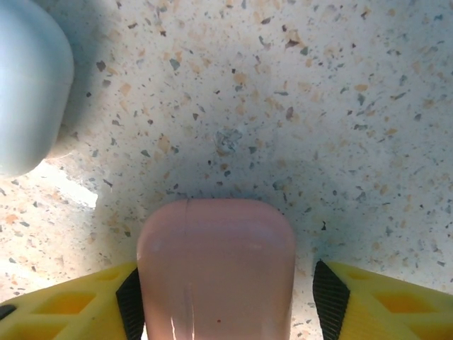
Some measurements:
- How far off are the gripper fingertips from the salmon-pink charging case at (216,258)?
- approximately 1.0 inches
